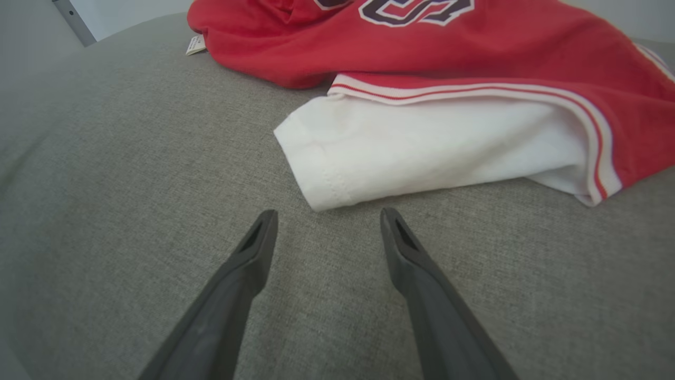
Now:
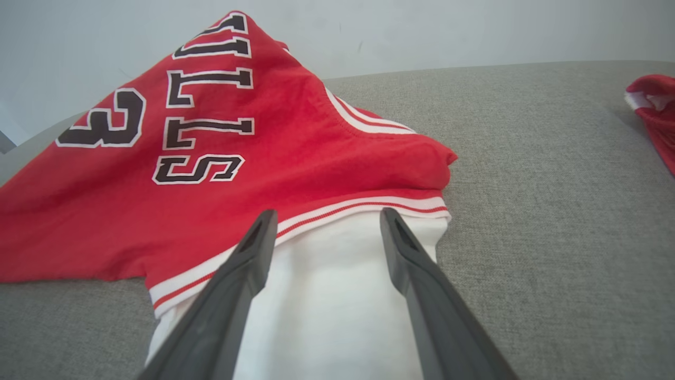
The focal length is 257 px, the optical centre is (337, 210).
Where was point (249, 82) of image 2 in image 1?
out of view
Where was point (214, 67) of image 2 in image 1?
out of view
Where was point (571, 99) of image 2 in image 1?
out of view
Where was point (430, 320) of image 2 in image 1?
on the gripper
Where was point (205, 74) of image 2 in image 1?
out of view
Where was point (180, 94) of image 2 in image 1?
out of view
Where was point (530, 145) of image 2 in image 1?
out of view
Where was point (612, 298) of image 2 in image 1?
out of view
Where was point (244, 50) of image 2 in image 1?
out of view
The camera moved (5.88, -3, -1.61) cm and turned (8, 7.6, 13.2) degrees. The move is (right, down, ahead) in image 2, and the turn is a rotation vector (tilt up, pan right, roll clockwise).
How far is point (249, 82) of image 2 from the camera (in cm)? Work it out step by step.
In image 1: out of view, so can't triangulate
Depth ≈ 17.5 cm
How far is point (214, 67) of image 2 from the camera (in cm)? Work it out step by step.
In image 1: out of view, so can't triangulate
Depth ≈ 16.7 cm
